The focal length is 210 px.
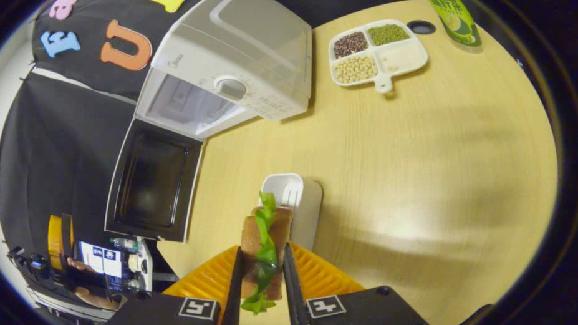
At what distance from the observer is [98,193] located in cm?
83.5

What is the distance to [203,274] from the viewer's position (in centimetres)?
8.8

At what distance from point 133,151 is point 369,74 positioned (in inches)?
21.54

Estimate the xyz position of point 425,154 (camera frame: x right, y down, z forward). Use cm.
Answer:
(15.0, -1.1, 18.1)

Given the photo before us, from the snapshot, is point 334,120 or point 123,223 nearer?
point 334,120

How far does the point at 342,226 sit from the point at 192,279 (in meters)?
0.17

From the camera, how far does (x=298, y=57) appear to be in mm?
289

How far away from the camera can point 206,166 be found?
1.673ft

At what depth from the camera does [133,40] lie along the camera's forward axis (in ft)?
1.50

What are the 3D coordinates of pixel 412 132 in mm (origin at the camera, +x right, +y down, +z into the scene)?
(146, -40, 200)

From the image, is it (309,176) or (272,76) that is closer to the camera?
(272,76)

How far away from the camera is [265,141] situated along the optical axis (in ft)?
1.20

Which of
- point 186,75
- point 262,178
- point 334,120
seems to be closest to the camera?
point 186,75

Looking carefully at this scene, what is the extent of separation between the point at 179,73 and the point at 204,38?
0.07m

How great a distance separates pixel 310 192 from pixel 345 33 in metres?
0.35

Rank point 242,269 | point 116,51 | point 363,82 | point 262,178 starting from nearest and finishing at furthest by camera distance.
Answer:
1. point 242,269
2. point 363,82
3. point 262,178
4. point 116,51

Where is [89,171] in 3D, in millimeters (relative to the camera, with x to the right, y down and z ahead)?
(-1277, 54, 809)

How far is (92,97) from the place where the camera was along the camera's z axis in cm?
62.8

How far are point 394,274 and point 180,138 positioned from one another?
57.7 centimetres

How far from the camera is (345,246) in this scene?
200 mm

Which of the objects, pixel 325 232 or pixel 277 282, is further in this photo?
pixel 325 232

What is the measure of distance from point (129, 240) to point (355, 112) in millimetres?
1526

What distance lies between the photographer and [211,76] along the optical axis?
0.22m
